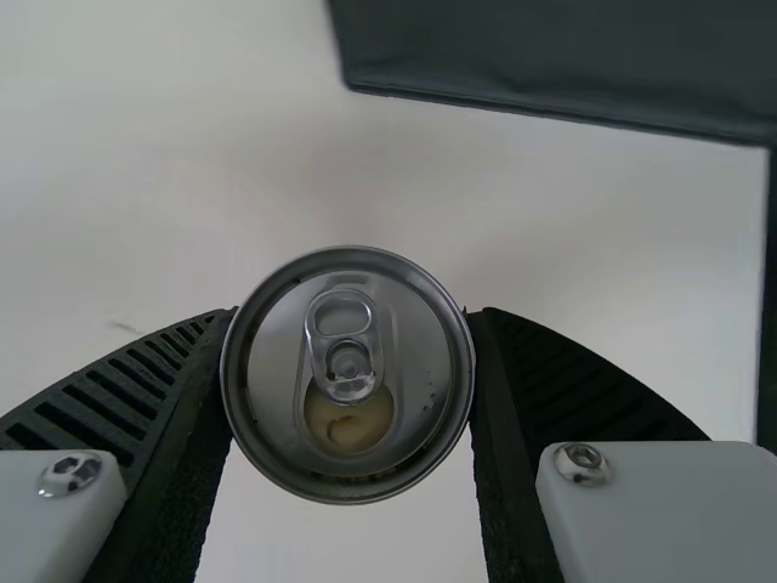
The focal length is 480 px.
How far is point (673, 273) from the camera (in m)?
0.299
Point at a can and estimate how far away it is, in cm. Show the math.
Pixel: (349, 352)
Opposite edges: (347, 247), (347, 503)
Apparent size = 503 − 247 = 256 px
Physical size ≈ 5.3 cm
Depth = focal length × physical size / apparent size = 480 × 5.3 / 256 = 9.9 cm
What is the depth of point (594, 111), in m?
0.309
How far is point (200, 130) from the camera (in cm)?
33.3
